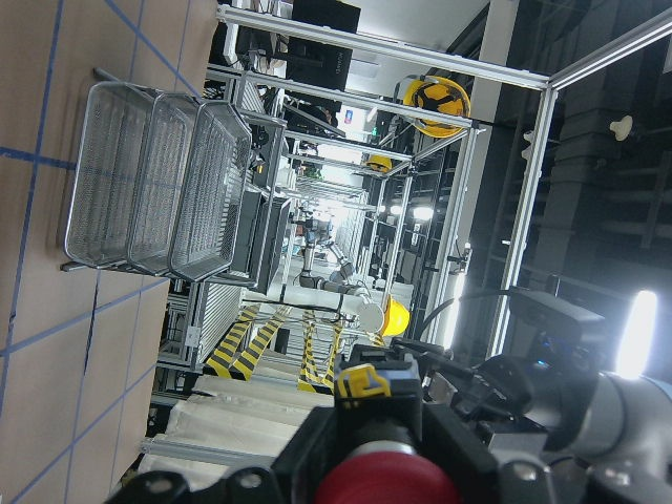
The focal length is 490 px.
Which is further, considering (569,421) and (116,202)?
(116,202)

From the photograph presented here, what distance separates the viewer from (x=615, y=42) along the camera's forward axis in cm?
104.2

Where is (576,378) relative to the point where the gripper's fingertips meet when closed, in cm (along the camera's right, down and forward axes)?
(18.2, 4.4, 23.7)

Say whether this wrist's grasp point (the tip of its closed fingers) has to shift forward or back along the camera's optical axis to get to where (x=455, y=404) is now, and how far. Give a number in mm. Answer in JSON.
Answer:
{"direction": "forward", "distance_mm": 211}

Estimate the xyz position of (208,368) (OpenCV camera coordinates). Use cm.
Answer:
(-58.4, 51.0, 218.0)

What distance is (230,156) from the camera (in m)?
0.919

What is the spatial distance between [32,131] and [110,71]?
0.698 ft

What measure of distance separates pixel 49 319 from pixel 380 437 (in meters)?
0.707

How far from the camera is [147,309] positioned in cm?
115.0

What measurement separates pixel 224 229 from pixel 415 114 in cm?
117.5

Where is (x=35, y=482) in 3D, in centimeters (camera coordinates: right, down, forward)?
(-46.2, 34.8, 73.6)

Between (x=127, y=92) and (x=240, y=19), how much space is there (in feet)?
2.067

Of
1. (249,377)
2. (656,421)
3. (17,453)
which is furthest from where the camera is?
(249,377)

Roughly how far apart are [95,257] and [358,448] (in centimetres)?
70.5

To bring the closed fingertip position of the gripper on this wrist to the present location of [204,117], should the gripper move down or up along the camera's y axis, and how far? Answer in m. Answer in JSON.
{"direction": "up", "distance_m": 0.249}

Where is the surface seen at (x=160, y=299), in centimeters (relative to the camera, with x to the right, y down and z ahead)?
(-45.4, 11.6, 123.8)

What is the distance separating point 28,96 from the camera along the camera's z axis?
547 millimetres

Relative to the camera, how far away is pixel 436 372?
1.336 feet

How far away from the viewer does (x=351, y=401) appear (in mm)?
143

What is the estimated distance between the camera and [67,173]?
2.176ft

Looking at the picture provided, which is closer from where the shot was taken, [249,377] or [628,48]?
[628,48]

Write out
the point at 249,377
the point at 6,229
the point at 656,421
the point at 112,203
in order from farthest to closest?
the point at 249,377, the point at 112,203, the point at 6,229, the point at 656,421

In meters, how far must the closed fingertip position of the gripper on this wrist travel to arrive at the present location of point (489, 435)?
0.246

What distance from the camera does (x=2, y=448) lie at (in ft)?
2.061

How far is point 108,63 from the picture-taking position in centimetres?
72.0

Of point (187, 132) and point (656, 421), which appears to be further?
point (187, 132)

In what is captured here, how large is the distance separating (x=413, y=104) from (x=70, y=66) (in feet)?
5.403
